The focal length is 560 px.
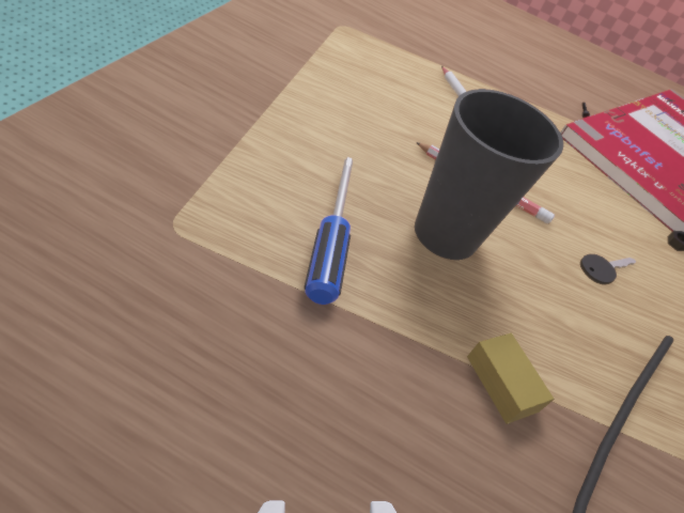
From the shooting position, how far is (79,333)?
0.297 m

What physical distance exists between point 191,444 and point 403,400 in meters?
0.118

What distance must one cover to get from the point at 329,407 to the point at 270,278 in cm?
9.1

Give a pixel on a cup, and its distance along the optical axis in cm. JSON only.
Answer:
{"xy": [481, 172], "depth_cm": 33.2}

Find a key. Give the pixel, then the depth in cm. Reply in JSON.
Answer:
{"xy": [602, 267], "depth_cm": 43.1}

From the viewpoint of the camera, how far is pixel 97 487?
253 millimetres

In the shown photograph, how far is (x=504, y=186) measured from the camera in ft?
1.101

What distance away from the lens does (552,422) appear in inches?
13.15

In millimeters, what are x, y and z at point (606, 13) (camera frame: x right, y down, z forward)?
(371, -341, 782)

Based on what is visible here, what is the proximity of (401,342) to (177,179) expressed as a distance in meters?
0.189

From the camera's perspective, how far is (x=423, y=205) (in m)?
0.391

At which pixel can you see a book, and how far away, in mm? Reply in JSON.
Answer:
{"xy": [639, 152], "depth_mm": 537}

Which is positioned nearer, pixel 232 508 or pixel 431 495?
pixel 232 508

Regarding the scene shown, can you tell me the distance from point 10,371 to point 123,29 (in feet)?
5.765

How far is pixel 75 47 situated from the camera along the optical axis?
1.645 m

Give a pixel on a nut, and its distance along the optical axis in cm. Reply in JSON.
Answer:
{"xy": [677, 241], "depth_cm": 47.0}

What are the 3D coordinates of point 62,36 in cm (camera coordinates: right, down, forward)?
(-83.4, -65.5, 166.2)

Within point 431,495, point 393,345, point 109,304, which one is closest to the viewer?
point 431,495

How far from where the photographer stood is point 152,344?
30.3 centimetres

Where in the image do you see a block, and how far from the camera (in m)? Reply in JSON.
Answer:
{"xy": [509, 377], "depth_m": 0.324}

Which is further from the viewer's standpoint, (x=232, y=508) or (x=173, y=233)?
(x=173, y=233)

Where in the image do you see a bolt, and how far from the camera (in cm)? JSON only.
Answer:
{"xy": [585, 112], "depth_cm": 57.8}

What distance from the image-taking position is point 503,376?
32.3 cm
